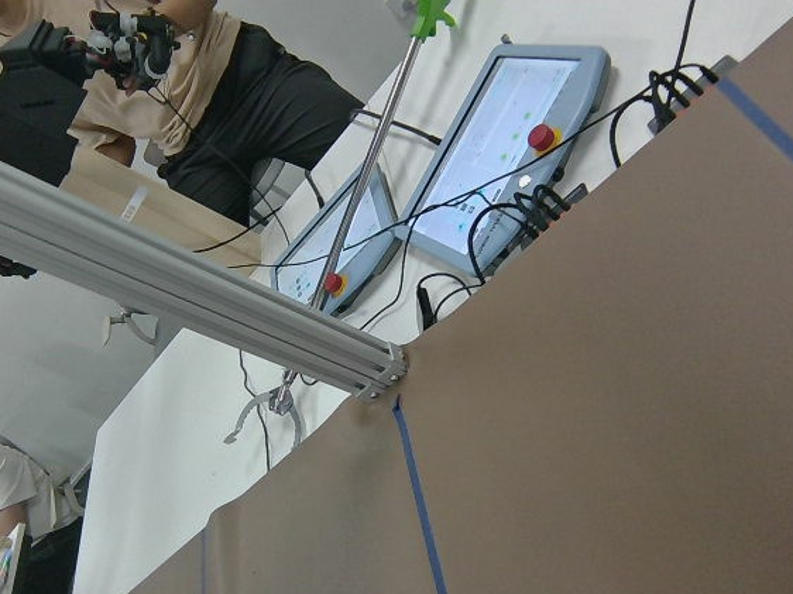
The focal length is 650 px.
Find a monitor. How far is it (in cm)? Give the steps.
Location: (528, 85)
Edge pixels: (443, 260), (562, 46)
Span in the image = √((562 − 443)² + (260 − 46)²) = 245 px
Physical span ≈ 29.0 cm
Depth = focal length × physical span / span in the image = 650 × 29.0 / 245 = 76.9 cm
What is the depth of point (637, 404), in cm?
46.7
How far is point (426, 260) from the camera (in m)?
0.89
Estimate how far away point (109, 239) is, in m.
0.50
